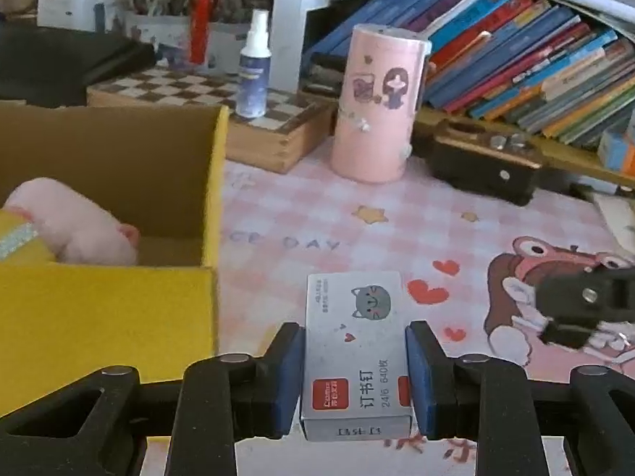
Poking the pink plush toy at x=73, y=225 so it moves toward the image's vertical centre line: left or right side? Answer: left
Suppose the arm on whichever side of the frame is closer handles the pink plush toy. Is that the right-side arm? Answer: no
